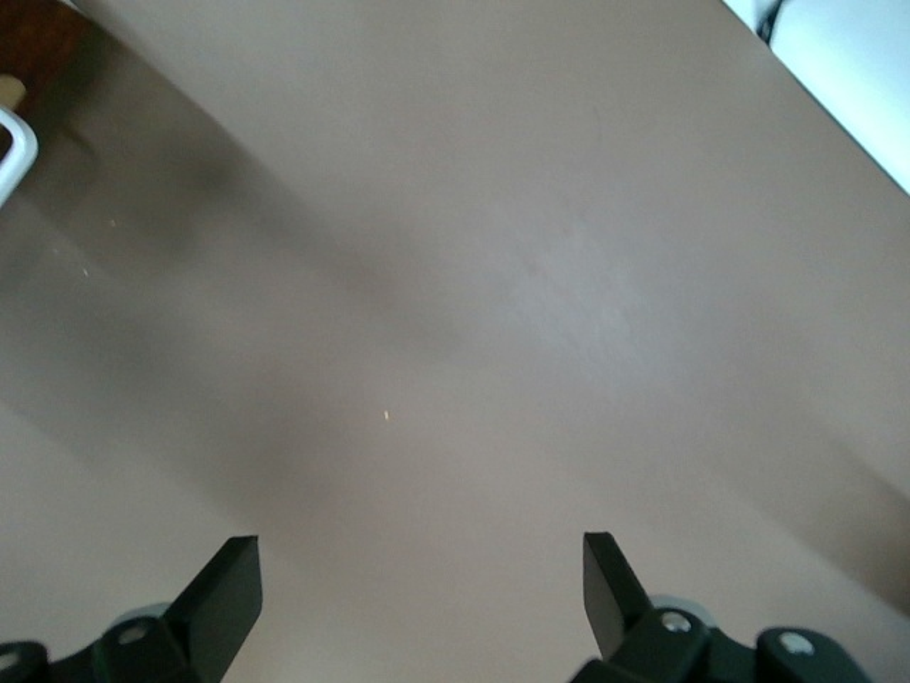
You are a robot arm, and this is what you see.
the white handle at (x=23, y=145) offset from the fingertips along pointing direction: 222 mm.
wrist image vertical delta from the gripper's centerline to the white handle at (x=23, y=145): 167 mm up.
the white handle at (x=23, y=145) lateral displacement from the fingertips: 276 mm left.
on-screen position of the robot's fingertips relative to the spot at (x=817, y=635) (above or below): Above.
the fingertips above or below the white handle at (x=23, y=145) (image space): Below.
